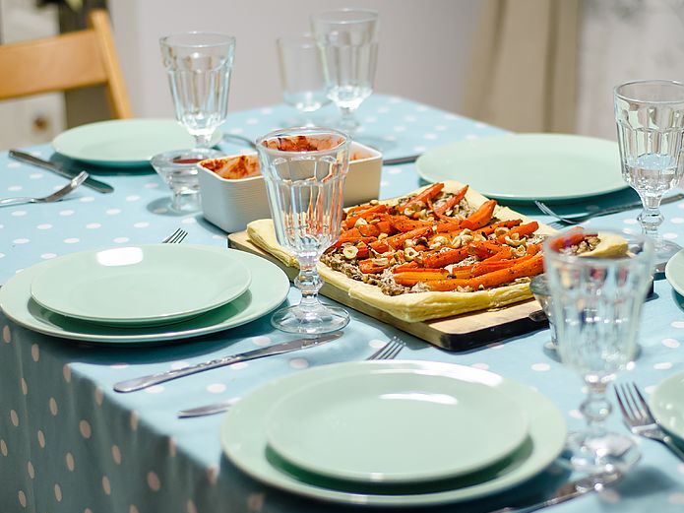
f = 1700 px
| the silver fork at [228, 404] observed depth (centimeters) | 139.8 |
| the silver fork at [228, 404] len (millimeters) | 210 |
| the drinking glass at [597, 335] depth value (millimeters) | 1272 |
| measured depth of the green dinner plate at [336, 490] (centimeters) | 124.6 |
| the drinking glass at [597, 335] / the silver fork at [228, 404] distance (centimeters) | 32.2 |
